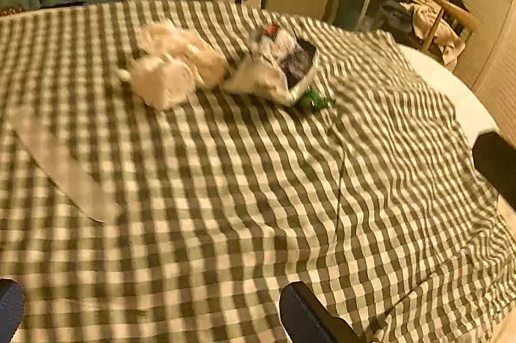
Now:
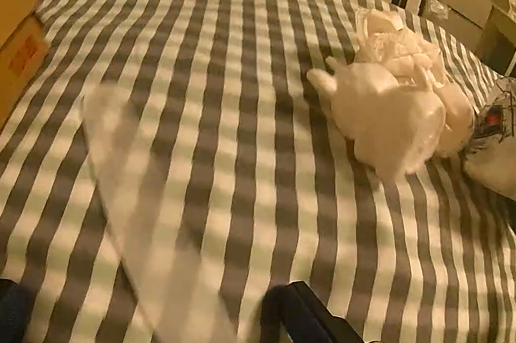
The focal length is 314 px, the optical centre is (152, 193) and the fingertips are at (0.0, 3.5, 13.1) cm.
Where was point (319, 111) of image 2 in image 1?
[128, 89]
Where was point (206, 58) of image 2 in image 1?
[65, 80]
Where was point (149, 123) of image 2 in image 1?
[44, 119]
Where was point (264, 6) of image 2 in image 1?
[97, 36]
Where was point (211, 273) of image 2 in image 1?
[85, 167]
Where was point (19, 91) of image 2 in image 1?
out of view
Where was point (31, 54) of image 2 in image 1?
out of view
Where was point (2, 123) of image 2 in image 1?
out of view
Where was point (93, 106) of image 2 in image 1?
[15, 119]
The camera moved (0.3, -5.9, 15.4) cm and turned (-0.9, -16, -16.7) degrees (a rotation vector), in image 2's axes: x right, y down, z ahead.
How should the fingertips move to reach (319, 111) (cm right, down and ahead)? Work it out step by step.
Match in image 1: (128, 89)
Lens distortion: too large to triangulate
Estimated depth: about 14.6 cm
Right of the camera: about 8.9 cm
Down from the camera: about -4.4 cm
From the fingertips = (right, down, depth) - fingertips = (8.9, -4.4, 14.6) - (0.0, 3.5, 13.1) = (8.9, -7.9, 1.5) cm
Is that point where the fingertips would close? no
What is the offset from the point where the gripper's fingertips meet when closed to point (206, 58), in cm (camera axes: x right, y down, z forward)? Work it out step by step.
Match in image 1: (65, 80)
Lens distortion: too large to triangulate
Estimated depth: about 17.5 cm
Right of the camera: about 3.3 cm
Down from the camera: about -8.2 cm
From the fingertips = (right, down, depth) - fingertips = (3.3, -8.2, 17.5) - (0.0, 3.5, 13.1) = (3.3, -11.7, 4.4) cm
Is that point where the fingertips would close? no
